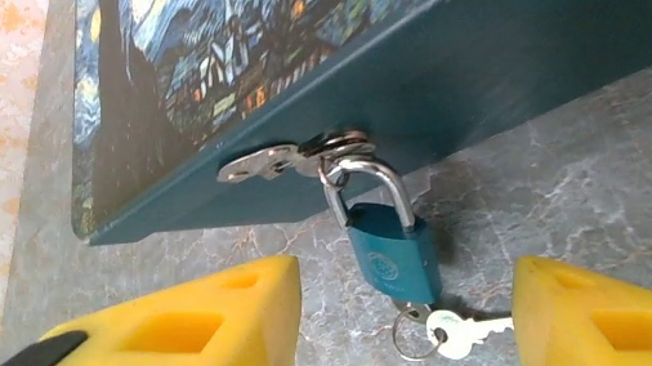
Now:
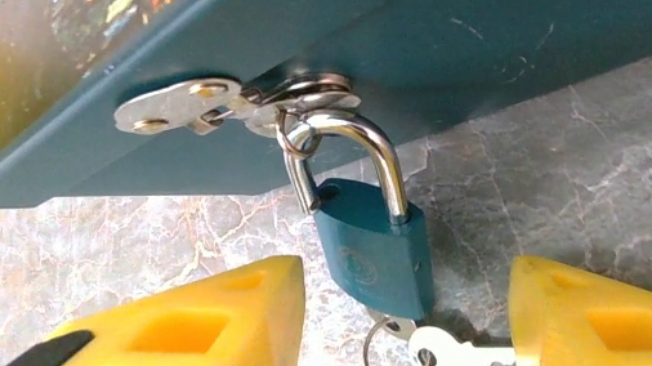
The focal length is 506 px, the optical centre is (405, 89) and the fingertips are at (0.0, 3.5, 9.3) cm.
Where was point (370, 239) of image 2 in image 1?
[390, 245]
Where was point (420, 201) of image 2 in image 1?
[427, 215]
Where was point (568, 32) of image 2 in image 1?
[517, 90]
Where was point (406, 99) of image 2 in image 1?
[408, 142]
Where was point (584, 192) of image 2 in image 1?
[543, 199]
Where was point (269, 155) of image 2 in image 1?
[312, 189]
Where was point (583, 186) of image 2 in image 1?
[542, 194]
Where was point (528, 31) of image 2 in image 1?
[489, 92]
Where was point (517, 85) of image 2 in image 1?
[487, 125]
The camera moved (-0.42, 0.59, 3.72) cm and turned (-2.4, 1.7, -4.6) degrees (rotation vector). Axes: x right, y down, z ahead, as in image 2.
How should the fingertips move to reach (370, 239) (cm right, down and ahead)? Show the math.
Match in image 1: (390, 245)
Lens distortion: small
With the camera's turn undone = (390, 245) rotated by (2.4, -1.7, 4.6) degrees = (364, 220)
Shift in y = 220 − 239 = -19 px
Pixels from centre = 220 − 89 = 131 px
Depth = (focal length × move down − pixels from centre × move ahead) ÷ shift = (506 × 0.59 − 131 × 3.72) ÷ (-19) = (298.54 − 487.32) ÷ (-19) = -188.78 ÷ (-19) = 9.9 cm
Right of the camera = (x − centre x) × depth ÷ focal length = (370 − 405) × 9.9 ÷ 506 = -0.7 cm
Down from the camera = (y − centre y) × depth ÷ focal length = (239 − 89) × 9.9 ÷ 506 = 2.9 cm
From the fingertips = (right, down, depth) − fingertips = (-0.7, 2.9, 9.9) − (0.0, 3.5, 9.3) = (-0.7, -0.6, 0.6) cm
Between the fingers? maybe
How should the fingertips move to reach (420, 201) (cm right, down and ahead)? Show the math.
Match in image 1: (427, 215)
Lens distortion: small
With the camera's turn undone = (427, 215) rotated by (2.4, -1.7, 4.6) degrees = (403, 193)
Shift in x = 403 − 420 = -17 px
Pixels from centre = 403 − 405 = -2 px
Depth = (focal length × move right − pixels from centre × move ahead) ÷ shift = (506 × (-0.42) − (-2) × 3.72) ÷ (-17) = (-212.52 − (-7.44)) ÷ (-17) = -205.08 ÷ (-17) = 12.1 cm
Right of the camera = (x − centre x) × depth ÷ focal length = (420 − 405) × 12.1 ÷ 506 = 0.4 cm
Down from the camera = (y − centre y) × depth ÷ focal length = (201 − 89) × 12.1 ÷ 506 = 2.7 cm
From the fingertips = (right, down, depth) − fingertips = (0.4, 2.7, 12.1) − (0.0, 3.5, 9.3) = (0.4, -0.8, 2.8) cm
Between the fingers? no
